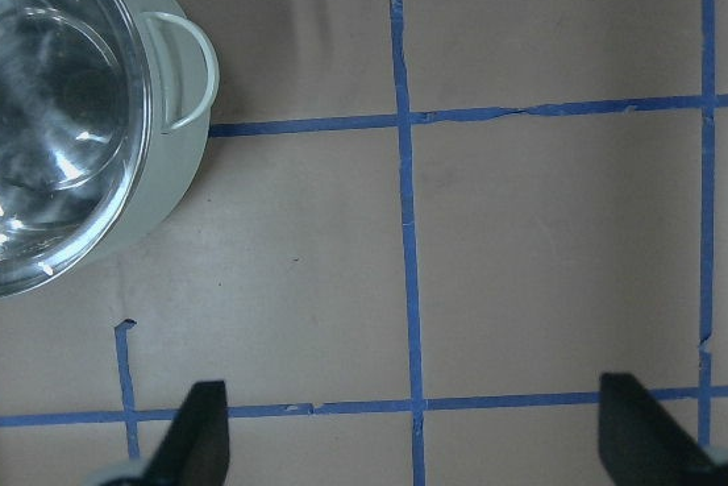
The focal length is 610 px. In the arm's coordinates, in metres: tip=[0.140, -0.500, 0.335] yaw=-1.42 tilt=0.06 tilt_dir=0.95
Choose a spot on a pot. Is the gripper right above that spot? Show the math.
Pot: at (166, 183)
Spot straight below the gripper: (398, 221)
Error right in the image ≈ -0.155 m
Error up in the image ≈ 0.039 m
Image right, in the arm's axes = (cos(yaw), sin(yaw)) = (cos(-1.42), sin(-1.42)) = (0.150, -0.989)
Image up, in the arm's axes = (-sin(yaw), cos(yaw)) = (0.989, 0.150)
Move = error right × image right + error up × image up = -0.155 × (0.150, -0.989) + 0.039 × (0.989, 0.150) = (0.015, 0.159) m
New position = tip + move = (0.140, -0.500) + (0.015, 0.159) = (0.155, -0.341) m
Distance to move = √(0.015² + 0.159²) = 0.160 m
Lined up (within 0.02 m)? 0.160 ≥ 0.02, so no
